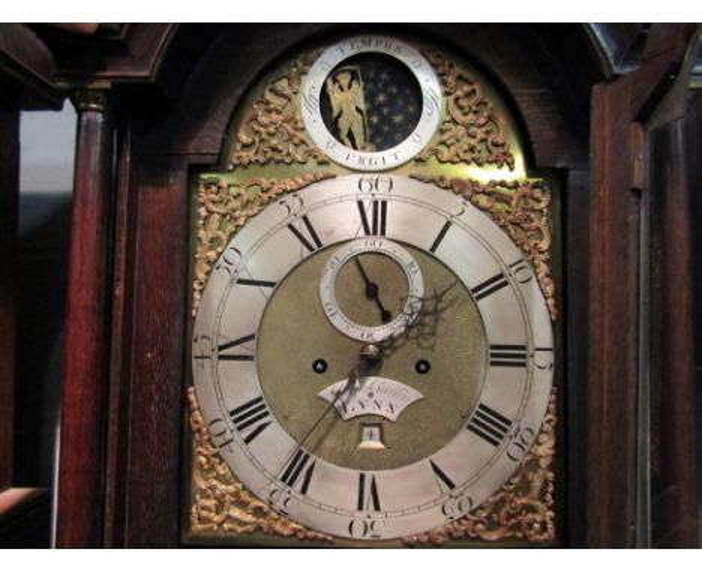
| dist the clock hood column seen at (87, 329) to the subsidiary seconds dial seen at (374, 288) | 0.24 meters. |
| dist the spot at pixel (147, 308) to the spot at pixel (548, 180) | 0.35 meters. |
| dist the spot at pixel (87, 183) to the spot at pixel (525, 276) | 0.37 meters. |
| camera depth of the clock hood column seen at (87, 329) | 0.96 meters. |
